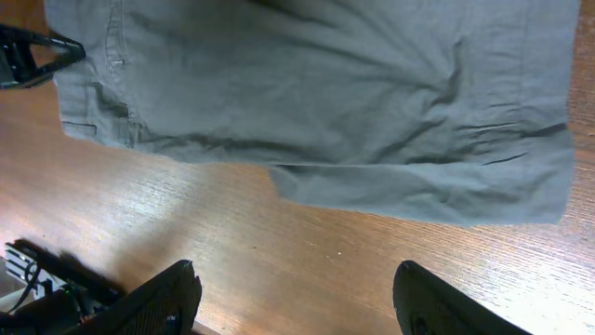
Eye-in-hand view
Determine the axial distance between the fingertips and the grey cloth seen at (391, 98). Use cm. About 19 centimeters.
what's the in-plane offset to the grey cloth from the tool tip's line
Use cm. 8 centimeters to the right, 2 centimeters up.
